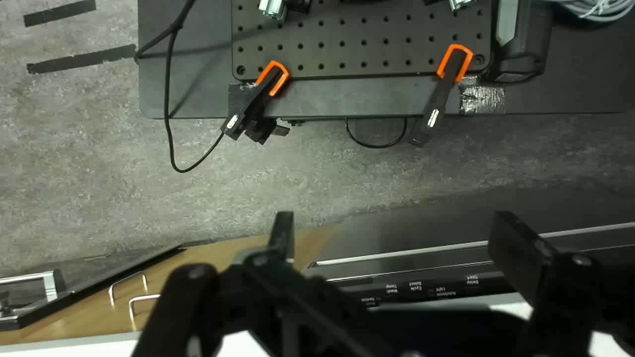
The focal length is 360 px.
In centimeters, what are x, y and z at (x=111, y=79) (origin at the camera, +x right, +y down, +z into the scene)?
(-82.7, -39.8, 145.4)

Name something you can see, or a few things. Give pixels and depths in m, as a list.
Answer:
- black dishwasher panel [426,287]: 0.483 m

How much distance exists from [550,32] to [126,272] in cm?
103.7

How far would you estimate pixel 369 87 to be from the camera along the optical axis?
436 millimetres

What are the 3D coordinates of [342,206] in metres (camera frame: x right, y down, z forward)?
(0.086, 0.098, 1.335)

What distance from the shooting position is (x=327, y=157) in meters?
1.329

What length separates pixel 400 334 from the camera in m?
0.077

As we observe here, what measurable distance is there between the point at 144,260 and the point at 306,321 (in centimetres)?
110.5

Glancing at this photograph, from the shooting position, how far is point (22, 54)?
4.985 ft

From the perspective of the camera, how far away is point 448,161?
1.260 m

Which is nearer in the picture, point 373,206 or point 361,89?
point 361,89

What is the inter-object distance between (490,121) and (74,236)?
5.564 feet

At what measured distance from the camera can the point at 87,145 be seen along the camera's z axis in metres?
1.502

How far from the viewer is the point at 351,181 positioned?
4.337 feet

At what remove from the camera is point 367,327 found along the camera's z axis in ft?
0.264

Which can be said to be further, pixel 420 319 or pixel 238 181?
pixel 238 181

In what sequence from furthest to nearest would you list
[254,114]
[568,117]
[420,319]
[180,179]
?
[180,179] → [568,117] → [254,114] → [420,319]

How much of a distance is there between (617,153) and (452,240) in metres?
0.927
